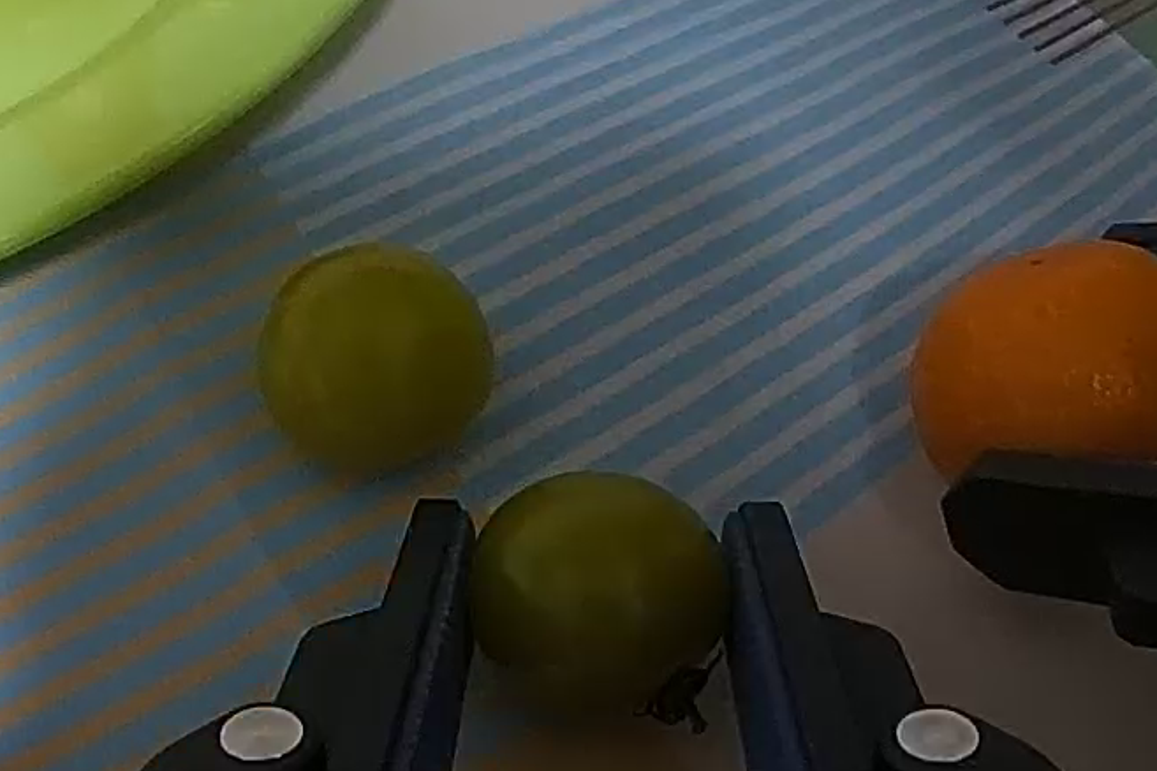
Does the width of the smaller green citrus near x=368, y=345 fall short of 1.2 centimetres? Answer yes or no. no
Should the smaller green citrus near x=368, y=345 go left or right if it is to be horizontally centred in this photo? right
